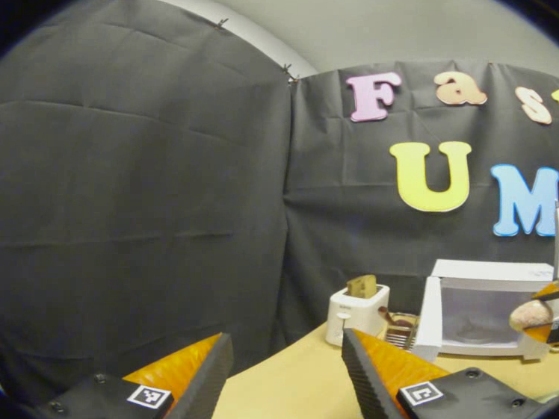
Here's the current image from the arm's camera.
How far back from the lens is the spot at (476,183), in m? 0.713 m
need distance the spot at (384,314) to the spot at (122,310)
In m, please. 0.722 m
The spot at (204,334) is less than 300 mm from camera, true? No
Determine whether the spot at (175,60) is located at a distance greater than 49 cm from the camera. Yes
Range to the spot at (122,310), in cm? 52.8 cm
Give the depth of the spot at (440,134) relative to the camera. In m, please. 0.836 m
